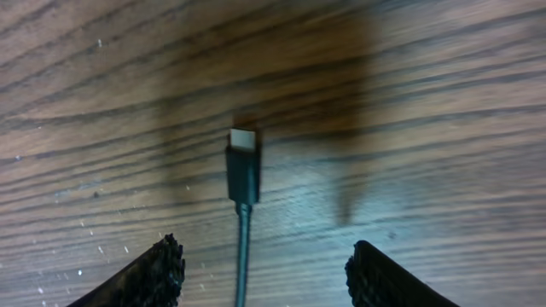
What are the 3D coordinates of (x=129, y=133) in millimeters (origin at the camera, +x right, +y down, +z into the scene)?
(-51, -7, 99)

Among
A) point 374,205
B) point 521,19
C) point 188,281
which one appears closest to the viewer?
point 521,19

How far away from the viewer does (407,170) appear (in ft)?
0.314

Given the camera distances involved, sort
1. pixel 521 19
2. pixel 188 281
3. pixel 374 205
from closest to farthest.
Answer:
pixel 521 19
pixel 374 205
pixel 188 281

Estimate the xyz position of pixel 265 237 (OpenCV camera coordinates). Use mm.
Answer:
(-2, 35, 114)

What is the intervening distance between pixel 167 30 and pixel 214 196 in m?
0.060

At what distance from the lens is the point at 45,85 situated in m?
0.094

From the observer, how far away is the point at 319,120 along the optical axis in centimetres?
9.1

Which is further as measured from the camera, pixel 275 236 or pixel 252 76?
pixel 275 236

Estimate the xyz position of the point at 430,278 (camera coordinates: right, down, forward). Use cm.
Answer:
(6.8, 5.3, 11.6)

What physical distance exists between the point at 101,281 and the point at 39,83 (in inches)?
3.84

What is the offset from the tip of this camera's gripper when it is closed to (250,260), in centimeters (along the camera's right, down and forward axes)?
(-0.9, 1.2, 2.6)

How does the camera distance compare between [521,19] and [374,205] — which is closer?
[521,19]

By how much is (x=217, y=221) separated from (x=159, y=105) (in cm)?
5.1

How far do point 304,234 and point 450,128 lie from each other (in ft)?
0.211

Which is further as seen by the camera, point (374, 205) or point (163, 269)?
point (374, 205)

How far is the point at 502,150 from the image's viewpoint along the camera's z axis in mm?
90

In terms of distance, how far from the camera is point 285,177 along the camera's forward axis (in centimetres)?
10.1

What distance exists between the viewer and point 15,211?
12.0 centimetres

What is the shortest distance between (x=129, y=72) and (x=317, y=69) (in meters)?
0.061

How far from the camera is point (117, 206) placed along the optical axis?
11.4cm

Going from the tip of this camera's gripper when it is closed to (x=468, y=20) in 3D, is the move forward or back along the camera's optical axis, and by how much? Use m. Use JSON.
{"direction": "back", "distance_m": 0.020}

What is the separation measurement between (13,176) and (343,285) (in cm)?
14.6

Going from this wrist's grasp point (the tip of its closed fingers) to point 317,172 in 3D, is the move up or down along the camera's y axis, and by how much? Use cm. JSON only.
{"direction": "up", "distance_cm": 2.8}

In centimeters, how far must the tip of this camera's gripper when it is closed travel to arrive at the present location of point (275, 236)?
1.9

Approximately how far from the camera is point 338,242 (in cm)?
11.2

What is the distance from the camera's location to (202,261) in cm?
12.4
